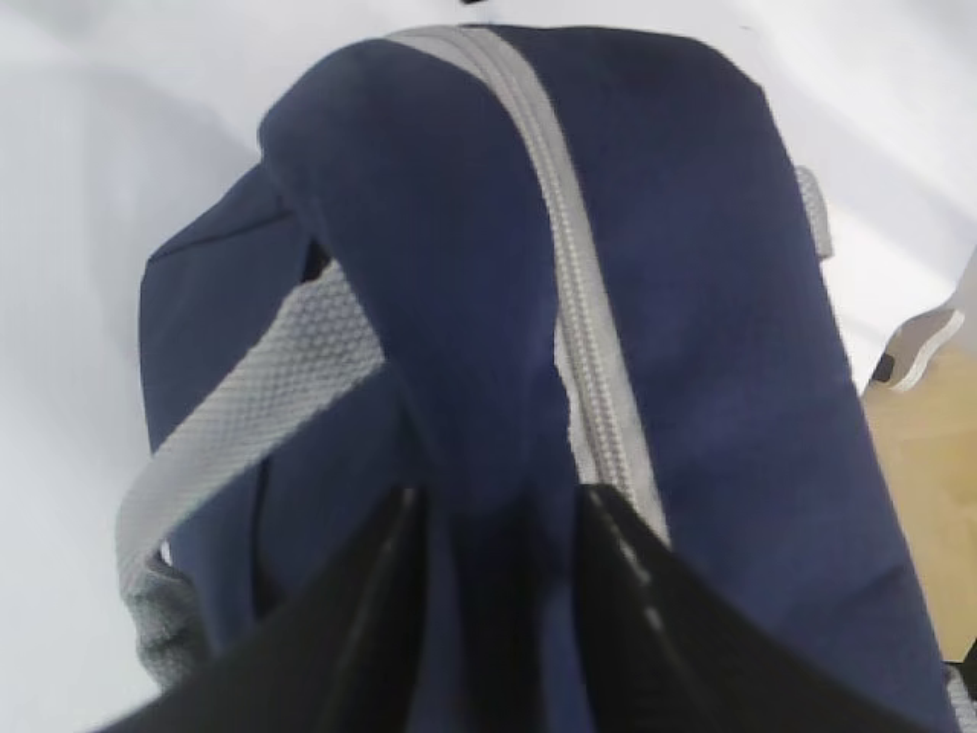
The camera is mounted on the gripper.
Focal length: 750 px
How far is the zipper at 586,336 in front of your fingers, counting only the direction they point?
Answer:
1.8 centimetres.
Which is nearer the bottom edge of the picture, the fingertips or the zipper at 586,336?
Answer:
The fingertips.
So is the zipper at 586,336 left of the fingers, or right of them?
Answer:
Right.
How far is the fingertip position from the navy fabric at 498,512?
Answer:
1.2 centimetres.
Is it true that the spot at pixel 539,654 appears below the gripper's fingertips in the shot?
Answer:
Yes.
